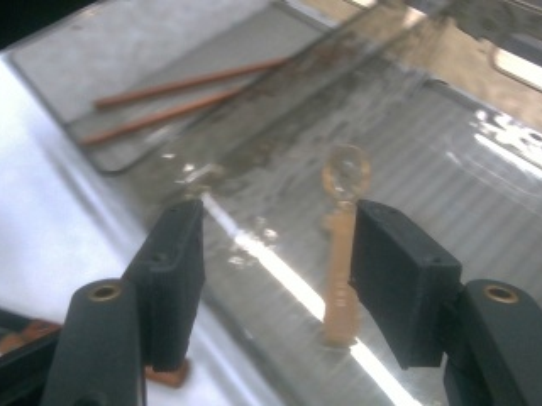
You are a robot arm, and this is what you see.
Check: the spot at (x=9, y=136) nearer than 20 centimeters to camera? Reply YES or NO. NO
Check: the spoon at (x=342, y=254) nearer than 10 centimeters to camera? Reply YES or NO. NO
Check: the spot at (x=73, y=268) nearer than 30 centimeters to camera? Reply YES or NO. YES
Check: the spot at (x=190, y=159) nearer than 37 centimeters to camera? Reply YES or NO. YES
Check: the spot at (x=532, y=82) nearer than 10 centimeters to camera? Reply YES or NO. NO
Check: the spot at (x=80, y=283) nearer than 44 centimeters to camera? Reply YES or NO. YES
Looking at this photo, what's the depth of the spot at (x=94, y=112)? 30.8 centimeters
